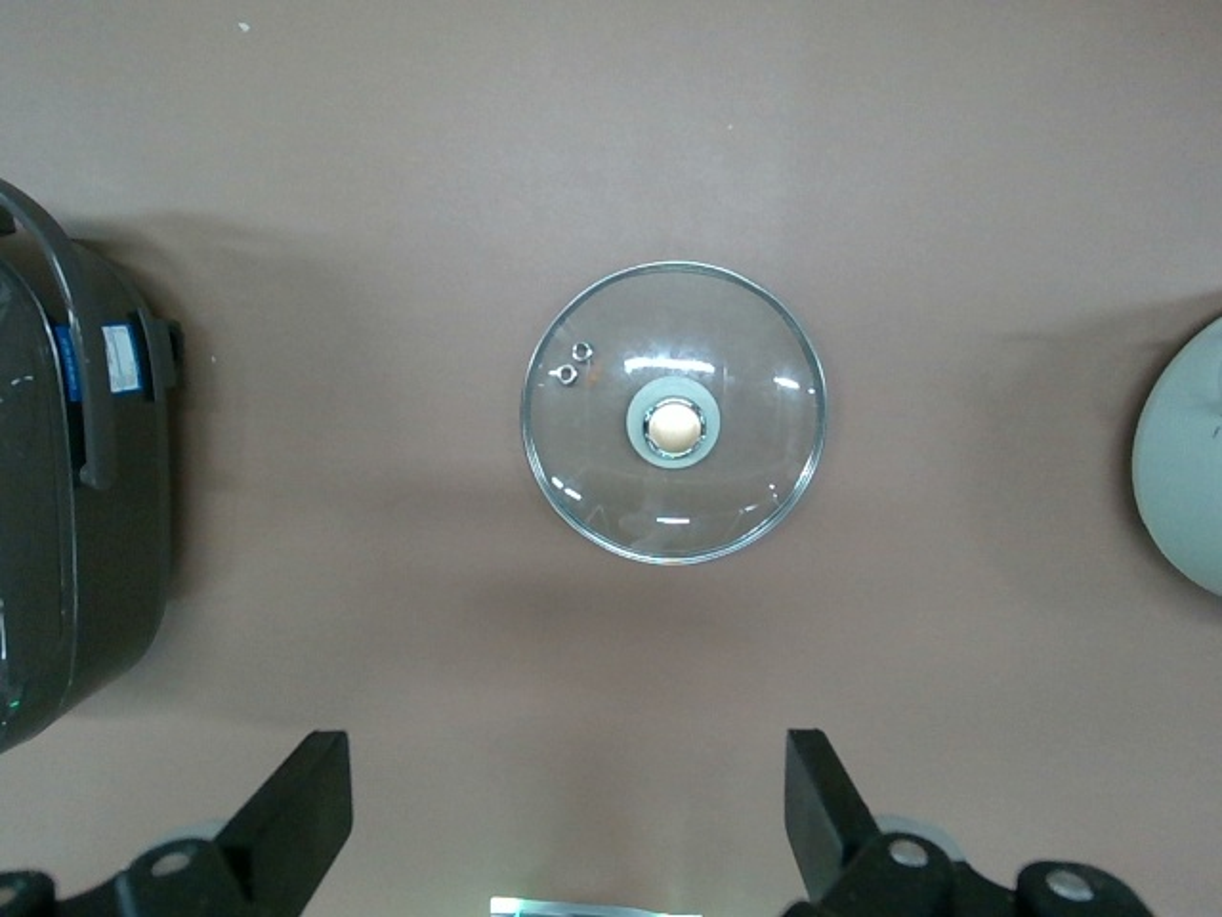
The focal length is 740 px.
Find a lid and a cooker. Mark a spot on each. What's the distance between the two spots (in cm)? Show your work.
Lid: pixel (674, 411), depth ≈ 55.2 cm
Cooker: pixel (67, 478), depth ≈ 44.9 cm
Difference in the image plane ≈ 38.2 cm
Depth difference = 55.2 - 44.9 = 10.3 cm
Distance = √(difference in the image plane² + depth difference²) = √(38.2² + 10.3²) = 39.6 cm
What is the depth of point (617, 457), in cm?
59.8
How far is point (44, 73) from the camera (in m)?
0.55
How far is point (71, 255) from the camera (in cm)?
44.8
